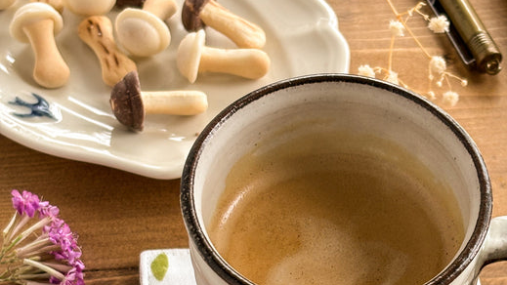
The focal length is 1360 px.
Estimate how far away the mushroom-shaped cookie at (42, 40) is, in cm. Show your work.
Endpoints: (33, 1), (46, 88)
True size: about 3.2 cm
Size in pixels = sqrt((46 - 33)^2 + (88 - 1)^2) = 88 px
Depth = focal length * true size / size in pixels = 1360 * 3.2 / 88 = 49.5 cm
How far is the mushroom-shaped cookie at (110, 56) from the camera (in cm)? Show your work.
Endpoints: (87, 18), (122, 79)
True size: about 2.6 cm
Size in pixels = sqrt((122 - 87)^2 + (79 - 18)^2) = 70 px
Depth = focal length * true size / size in pixels = 1360 * 2.6 / 70 = 50.5 cm
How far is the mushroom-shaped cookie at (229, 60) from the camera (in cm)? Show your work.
Endpoints: (176, 60), (268, 56)
True size: about 3.4 cm
Size in pixels = sqrt((268 - 176)^2 + (60 - 56)^2) = 92 px
Depth = focal length * true size / size in pixels = 1360 * 3.4 / 92 = 50.3 cm
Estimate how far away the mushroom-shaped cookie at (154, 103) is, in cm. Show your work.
Endpoints: (113, 86), (203, 113)
True size: about 3.4 cm
Size in pixels = sqrt((203 - 113)^2 + (113 - 86)^2) = 94 px
Depth = focal length * true size / size in pixels = 1360 * 3.4 / 94 = 49.2 cm
